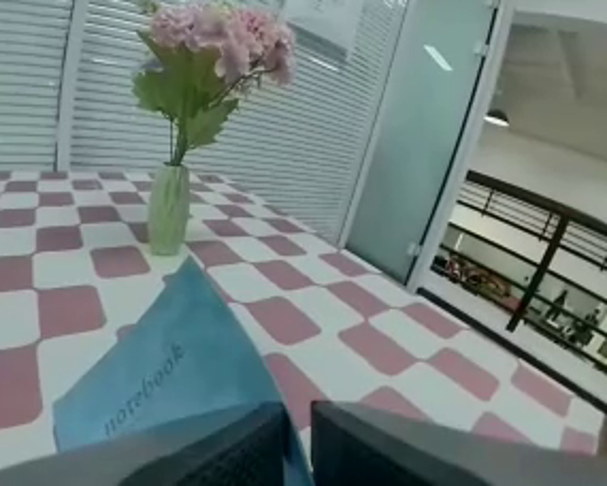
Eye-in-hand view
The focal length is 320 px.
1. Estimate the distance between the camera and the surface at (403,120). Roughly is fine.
1.6 m
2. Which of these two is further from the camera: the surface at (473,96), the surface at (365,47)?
the surface at (473,96)
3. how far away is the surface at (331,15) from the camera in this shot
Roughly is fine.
0.9 m
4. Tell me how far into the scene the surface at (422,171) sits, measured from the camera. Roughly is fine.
1.9 m
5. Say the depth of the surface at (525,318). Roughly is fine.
2.0 m
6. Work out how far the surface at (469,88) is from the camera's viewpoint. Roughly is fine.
1.8 m
